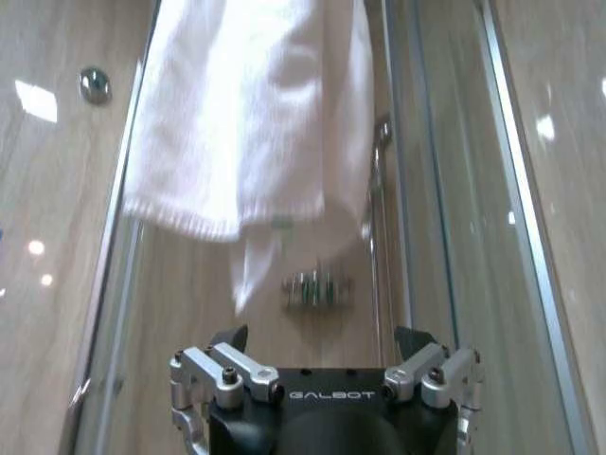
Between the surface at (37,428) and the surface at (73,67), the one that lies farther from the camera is the surface at (73,67).
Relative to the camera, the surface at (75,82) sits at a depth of 105cm.
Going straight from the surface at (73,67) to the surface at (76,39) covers 9cm.
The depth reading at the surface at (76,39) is 108cm.
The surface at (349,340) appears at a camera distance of 114cm.
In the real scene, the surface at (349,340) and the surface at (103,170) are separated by 98cm, point to point.
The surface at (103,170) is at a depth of 104cm.
